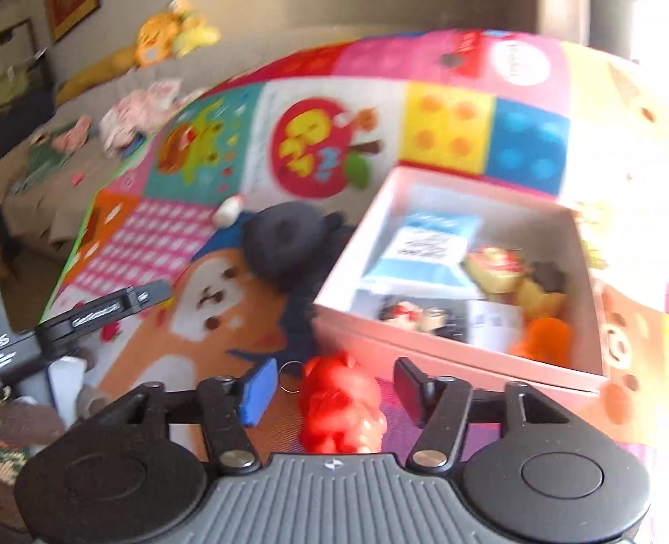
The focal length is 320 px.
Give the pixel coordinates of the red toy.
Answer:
(340, 406)

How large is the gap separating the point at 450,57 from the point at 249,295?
0.357 metres

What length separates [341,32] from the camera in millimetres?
783

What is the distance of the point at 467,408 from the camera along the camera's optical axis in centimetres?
7.3

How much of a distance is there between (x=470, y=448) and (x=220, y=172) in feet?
1.418

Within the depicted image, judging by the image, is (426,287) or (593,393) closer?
(593,393)

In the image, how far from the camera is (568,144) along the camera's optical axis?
275mm

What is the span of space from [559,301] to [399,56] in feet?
1.078

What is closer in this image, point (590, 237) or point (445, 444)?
point (445, 444)

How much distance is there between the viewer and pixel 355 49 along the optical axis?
36.2 cm

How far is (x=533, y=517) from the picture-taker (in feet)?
0.113

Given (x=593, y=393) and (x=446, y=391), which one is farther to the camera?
(x=593, y=393)

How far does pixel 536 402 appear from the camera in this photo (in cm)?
7.2

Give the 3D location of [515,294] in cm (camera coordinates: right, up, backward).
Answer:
(15.9, -1.8, -25.4)

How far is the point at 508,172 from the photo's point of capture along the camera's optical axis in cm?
31.5

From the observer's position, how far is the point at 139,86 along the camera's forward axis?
106.0cm

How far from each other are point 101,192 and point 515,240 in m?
0.649

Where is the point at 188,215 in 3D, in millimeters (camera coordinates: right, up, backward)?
(-204, 80, -420)
